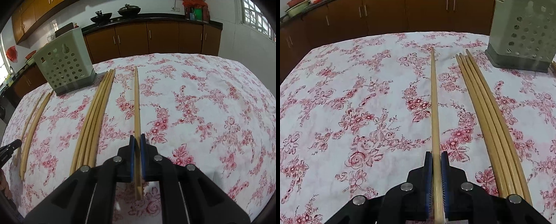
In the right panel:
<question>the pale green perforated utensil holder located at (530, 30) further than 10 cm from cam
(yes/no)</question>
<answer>yes</answer>
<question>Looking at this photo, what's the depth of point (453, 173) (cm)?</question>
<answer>Depth: 9.1 cm.</answer>
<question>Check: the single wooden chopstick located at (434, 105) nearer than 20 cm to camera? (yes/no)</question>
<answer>yes</answer>
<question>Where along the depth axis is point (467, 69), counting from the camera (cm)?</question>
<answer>Somewhere near 20.9 cm.</answer>
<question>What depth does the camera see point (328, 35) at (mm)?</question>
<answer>Approximately 1289 mm.</answer>
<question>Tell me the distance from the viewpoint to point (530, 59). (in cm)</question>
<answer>The camera is 20.1 cm from point (530, 59).</answer>
